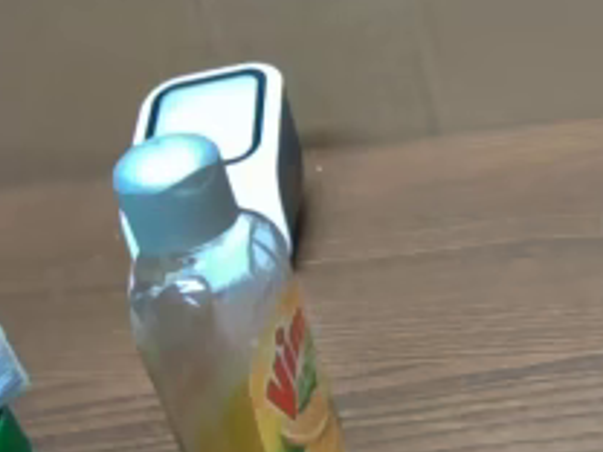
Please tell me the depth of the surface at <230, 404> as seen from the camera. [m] It's roughly 0.283 m from the lens.
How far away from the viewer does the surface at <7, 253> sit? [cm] Its depth is about 66.5 cm.
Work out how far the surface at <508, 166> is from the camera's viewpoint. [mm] Somewhere near 573 mm.
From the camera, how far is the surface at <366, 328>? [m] Maybe 0.464 m.
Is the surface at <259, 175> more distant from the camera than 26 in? no
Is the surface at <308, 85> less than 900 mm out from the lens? yes
